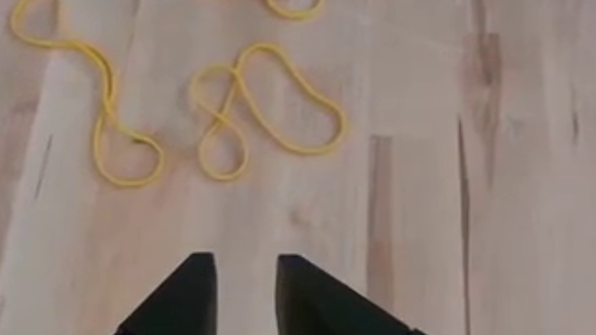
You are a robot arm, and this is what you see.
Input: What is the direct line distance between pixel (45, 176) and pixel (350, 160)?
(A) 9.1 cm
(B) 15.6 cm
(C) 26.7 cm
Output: B
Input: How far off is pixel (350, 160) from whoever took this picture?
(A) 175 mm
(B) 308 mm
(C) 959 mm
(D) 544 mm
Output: B
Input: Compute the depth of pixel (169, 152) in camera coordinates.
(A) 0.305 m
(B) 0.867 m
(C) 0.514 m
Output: A
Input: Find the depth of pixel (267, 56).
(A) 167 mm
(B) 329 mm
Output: B
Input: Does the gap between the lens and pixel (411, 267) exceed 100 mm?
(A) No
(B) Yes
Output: B
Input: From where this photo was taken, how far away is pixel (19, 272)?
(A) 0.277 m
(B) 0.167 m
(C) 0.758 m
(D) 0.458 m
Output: A
